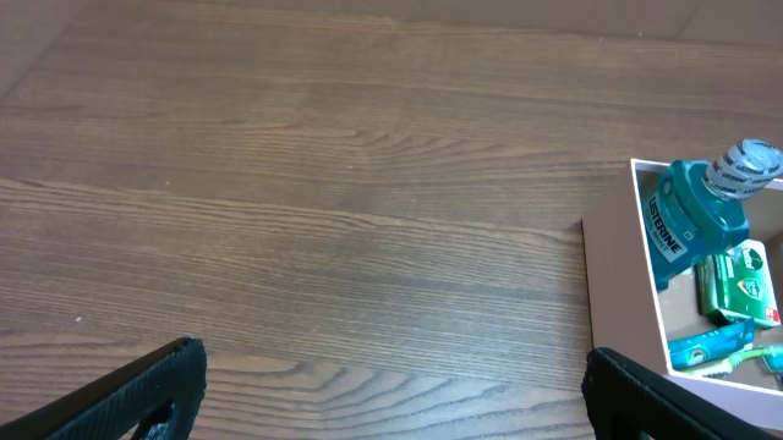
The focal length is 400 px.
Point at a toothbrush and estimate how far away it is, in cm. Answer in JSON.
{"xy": [718, 368], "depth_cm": 34.7}
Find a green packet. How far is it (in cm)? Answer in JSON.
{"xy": [735, 281], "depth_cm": 36.7}
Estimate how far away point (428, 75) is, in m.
0.554
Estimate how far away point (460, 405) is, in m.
0.335
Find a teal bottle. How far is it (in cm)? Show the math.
Position in the image: (697, 225)
Endpoints: (682, 160), (733, 244)
Apparent span = sqrt((733 - 682)**2 + (244 - 160)**2) = 98 px
True span ~ 7.3 cm
Distance = focal length * true span / apparent span = 400 * 7.3 / 98 = 29.8 cm
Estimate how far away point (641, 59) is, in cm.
58.6
